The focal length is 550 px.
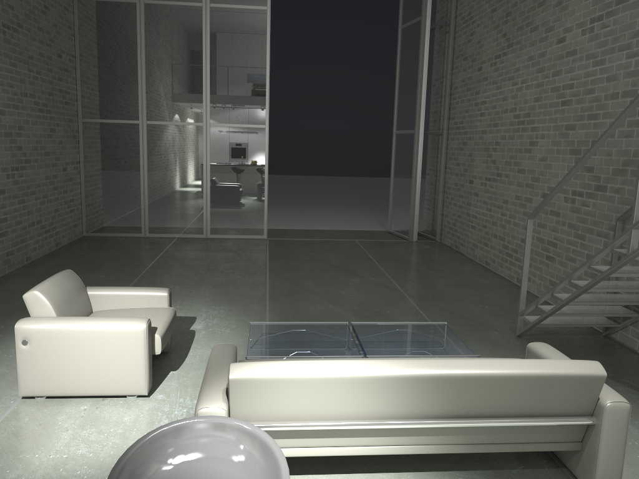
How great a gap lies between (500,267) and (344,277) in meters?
2.25

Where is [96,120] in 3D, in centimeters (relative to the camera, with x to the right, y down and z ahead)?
(-382, -205, 947)

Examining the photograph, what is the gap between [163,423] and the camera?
3.38m

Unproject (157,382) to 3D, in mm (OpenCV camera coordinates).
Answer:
(-1161, 1022, 3967)

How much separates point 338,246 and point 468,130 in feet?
9.49

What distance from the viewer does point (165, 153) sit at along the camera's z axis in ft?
31.7

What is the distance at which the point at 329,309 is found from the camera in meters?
5.87

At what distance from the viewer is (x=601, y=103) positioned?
5.44 m

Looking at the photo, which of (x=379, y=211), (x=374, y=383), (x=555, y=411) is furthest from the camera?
(x=379, y=211)

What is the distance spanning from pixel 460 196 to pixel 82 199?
6.55 meters

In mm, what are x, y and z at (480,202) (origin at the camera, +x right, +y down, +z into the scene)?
(2474, -569, 8487)

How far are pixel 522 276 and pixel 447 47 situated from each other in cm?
615

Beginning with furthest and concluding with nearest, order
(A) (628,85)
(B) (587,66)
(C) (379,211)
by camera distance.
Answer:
(C) (379,211), (B) (587,66), (A) (628,85)

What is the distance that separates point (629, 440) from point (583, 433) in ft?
2.64

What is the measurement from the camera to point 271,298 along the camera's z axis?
6.21 meters

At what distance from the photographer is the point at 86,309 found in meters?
4.19

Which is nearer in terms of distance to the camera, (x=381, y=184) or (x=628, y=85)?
(x=628, y=85)

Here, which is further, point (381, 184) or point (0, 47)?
point (381, 184)

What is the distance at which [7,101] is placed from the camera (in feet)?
22.7

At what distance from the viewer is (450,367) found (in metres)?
2.59

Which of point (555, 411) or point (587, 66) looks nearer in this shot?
point (555, 411)

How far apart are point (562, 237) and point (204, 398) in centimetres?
486

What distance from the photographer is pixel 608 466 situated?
2.72 meters
